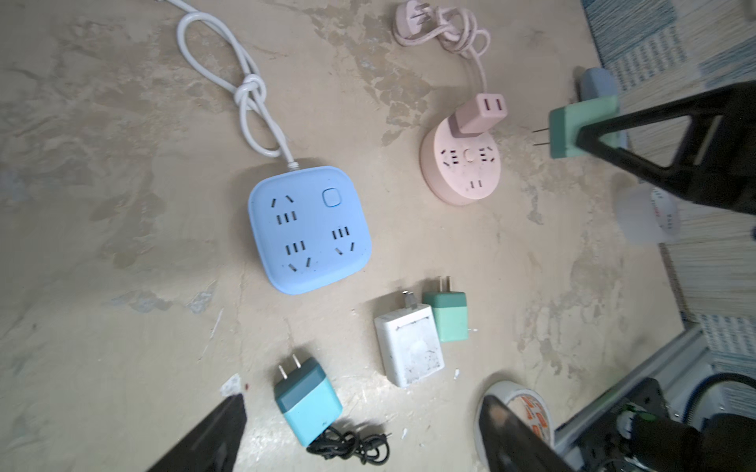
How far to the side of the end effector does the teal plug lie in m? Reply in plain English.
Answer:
The side-to-side move that centers the gripper on the teal plug is 0.041 m to the left.
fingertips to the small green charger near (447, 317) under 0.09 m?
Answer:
No.
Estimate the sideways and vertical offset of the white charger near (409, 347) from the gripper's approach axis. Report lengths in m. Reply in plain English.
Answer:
To center the white charger near (409, 347) on the tool axis, the gripper moves 0.045 m to the right and 0.114 m down.
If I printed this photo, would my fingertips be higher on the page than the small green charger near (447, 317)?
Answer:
No.
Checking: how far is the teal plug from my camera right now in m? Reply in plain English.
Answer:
Along the camera's viewing axis, the teal plug is 0.211 m out.
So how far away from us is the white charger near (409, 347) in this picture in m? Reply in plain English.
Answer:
From the lens, the white charger near (409, 347) is about 0.244 m away.
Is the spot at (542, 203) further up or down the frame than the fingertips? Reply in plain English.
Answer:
In the frame, the spot at (542, 203) appears further up.
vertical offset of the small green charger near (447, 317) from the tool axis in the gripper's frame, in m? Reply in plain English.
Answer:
The TCP, moving up or down in gripper coordinates to center on the small green charger near (447, 317), needs to go 0.109 m down.
